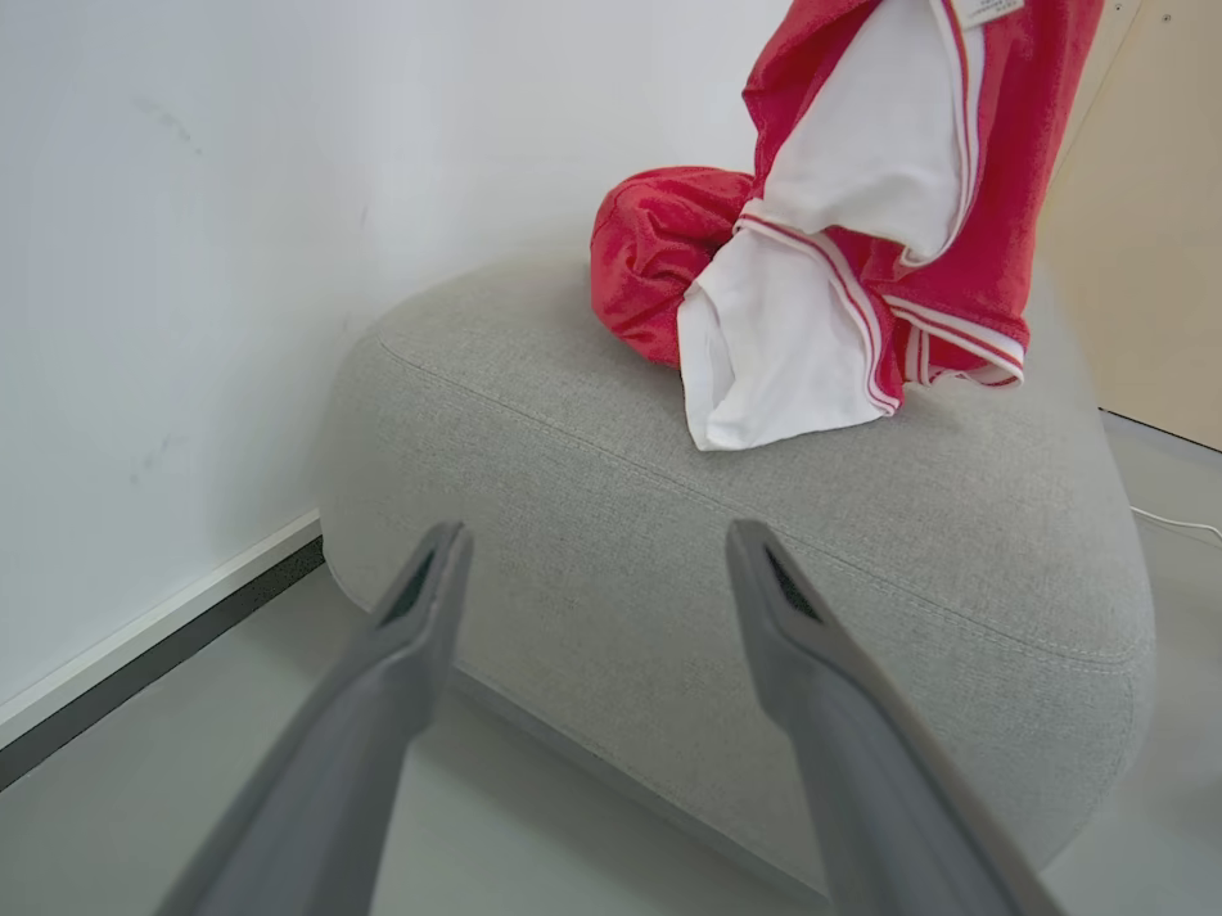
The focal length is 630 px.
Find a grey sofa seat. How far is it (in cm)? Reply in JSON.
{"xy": [948, 509], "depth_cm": 34.0}
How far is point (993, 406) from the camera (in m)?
0.419
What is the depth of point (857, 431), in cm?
37.2
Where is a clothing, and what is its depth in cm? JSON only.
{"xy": [857, 297], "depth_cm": 34.8}
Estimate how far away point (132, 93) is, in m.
0.354
